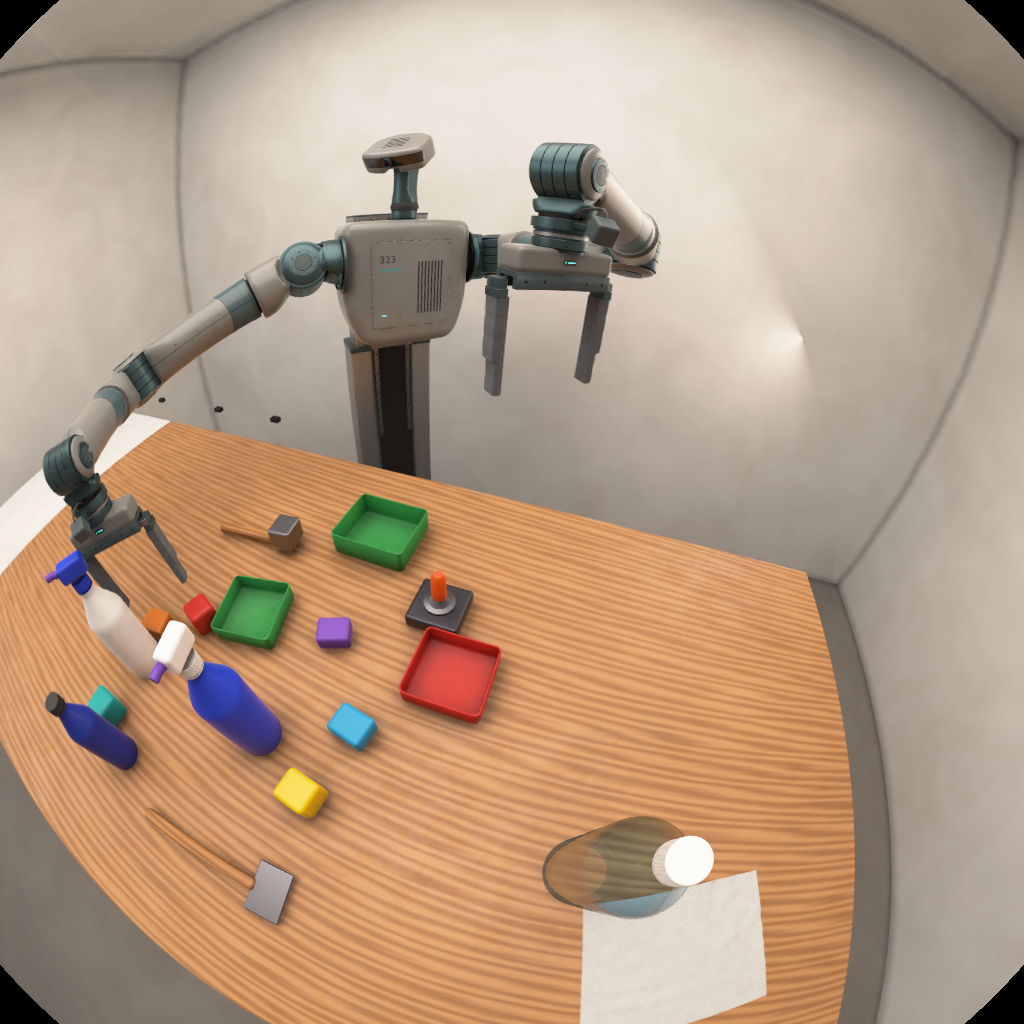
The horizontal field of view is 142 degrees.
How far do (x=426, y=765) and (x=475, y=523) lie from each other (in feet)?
1.603

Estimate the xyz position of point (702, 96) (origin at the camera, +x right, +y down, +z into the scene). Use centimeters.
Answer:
(62.8, -137.0, 75.0)

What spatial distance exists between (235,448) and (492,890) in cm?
117.1

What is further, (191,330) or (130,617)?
(191,330)

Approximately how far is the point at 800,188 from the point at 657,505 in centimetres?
148.5

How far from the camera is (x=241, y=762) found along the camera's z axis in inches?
16.29

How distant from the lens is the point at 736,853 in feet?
1.217

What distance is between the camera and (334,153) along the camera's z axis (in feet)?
3.685

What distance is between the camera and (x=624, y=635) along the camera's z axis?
662 millimetres

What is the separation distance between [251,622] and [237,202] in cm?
205.5

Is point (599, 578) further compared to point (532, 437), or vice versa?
point (532, 437)

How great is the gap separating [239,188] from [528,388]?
1.794m

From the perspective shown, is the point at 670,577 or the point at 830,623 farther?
the point at 830,623

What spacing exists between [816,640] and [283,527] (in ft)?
3.557

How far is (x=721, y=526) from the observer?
179.2cm

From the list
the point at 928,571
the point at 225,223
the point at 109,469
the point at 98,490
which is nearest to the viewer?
the point at 98,490

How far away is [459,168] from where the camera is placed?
1.124 m

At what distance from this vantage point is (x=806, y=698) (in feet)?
1.842

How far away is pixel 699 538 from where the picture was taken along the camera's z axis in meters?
1.869

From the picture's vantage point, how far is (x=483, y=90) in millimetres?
903

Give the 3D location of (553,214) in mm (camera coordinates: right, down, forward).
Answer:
(43, -310, 351)

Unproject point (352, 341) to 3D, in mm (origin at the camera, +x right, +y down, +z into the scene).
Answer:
(-453, -484, 1042)

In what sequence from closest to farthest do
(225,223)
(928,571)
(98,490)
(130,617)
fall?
(98,490)
(130,617)
(928,571)
(225,223)
